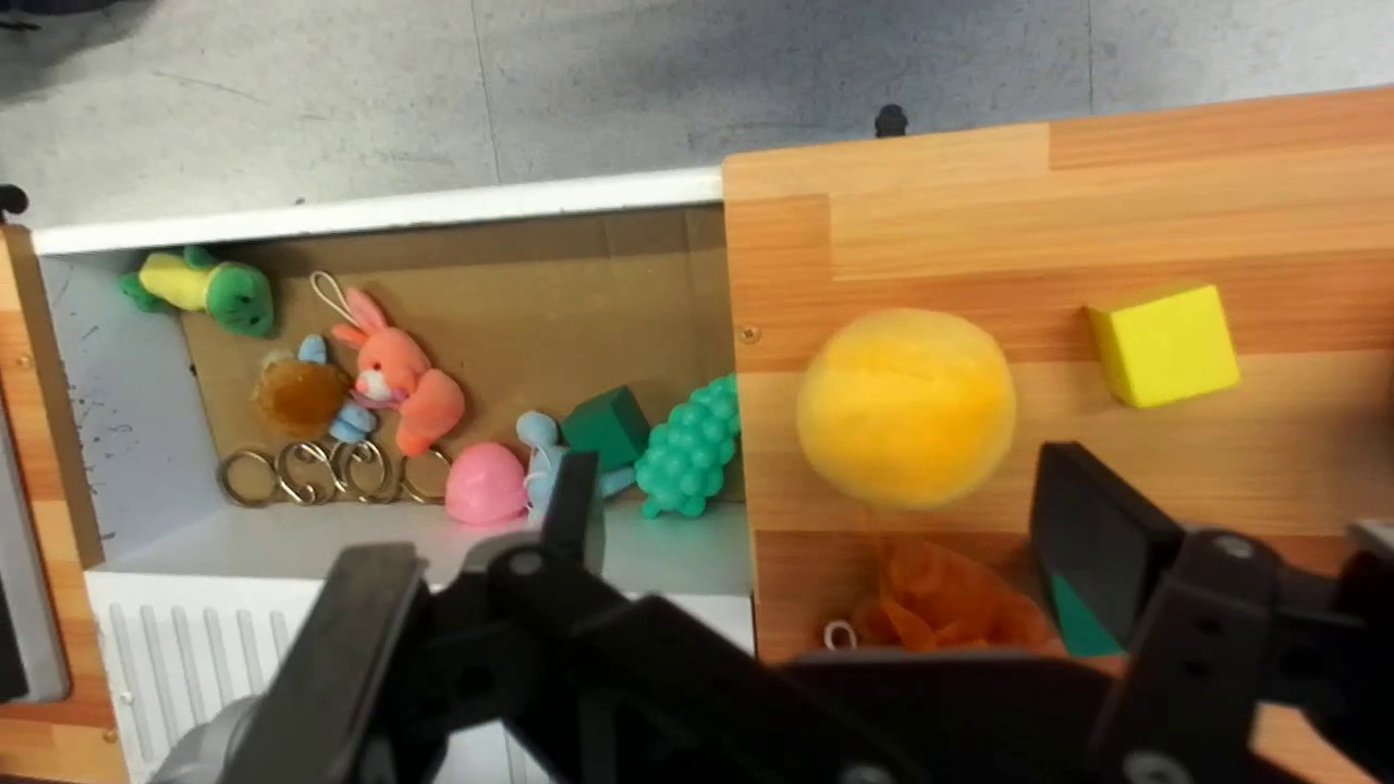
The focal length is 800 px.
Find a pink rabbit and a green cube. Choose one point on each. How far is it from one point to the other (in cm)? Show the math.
Pink rabbit: pixel (399, 382), depth ≈ 39.7 cm
Green cube: pixel (607, 426), depth ≈ 39.0 cm
Gap in the image plane ≈ 10.6 cm
Depth gap = 39.7 − 39.0 = 0.7 cm
Distance = √(gap in the image plane² + depth gap²) = √(10.6² + 0.7²) = 10.6 cm
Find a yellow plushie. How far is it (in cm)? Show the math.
Pixel: (907, 395)
Edge pixels: (799, 394), (1014, 422)
Size in the image = √((1014 − 799)² + (422 − 394)²) = 217 px
True size ≈ 6.3 cm
Depth = focal length × true size / size in the image = 800 × 6.3 / 217 = 23.2 cm
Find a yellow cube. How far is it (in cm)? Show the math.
Pixel: (1163, 335)
Edge pixels: (1152, 297), (1178, 399)
Size in the image = √((1178 − 1152)² + (399 − 297)²) = 105 px
True size ≈ 3.1 cm
Depth = focal length × true size / size in the image = 800 × 3.1 / 105 = 23.6 cm
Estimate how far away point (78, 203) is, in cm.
101.1
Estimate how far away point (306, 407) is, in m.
0.417
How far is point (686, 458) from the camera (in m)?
0.380
